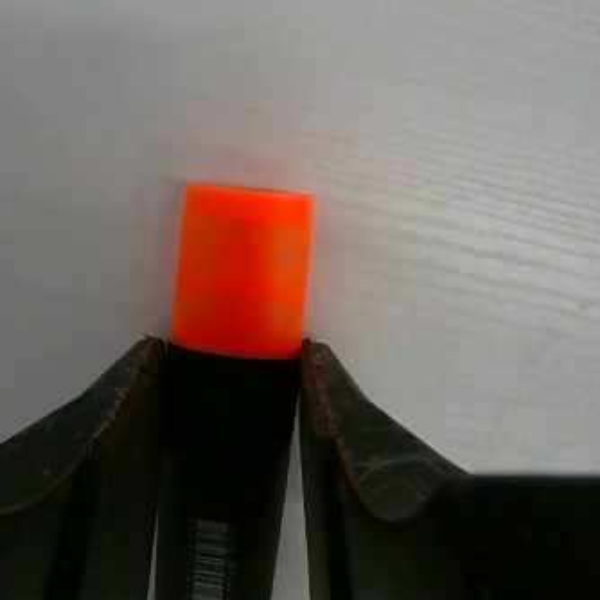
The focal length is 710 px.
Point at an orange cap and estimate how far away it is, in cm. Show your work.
Pixel: (243, 263)
Endpoints: (235, 354), (251, 190)
Apparent size = √((251 − 235)² + (354 − 190)²) = 165 px
Actual size ≈ 3.1 cm
Depth = focal length × actual size / apparent size = 710 × 3.1 / 165 = 13.3 cm
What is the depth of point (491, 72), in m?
0.142
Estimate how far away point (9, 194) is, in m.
0.144
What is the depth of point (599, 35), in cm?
14.1
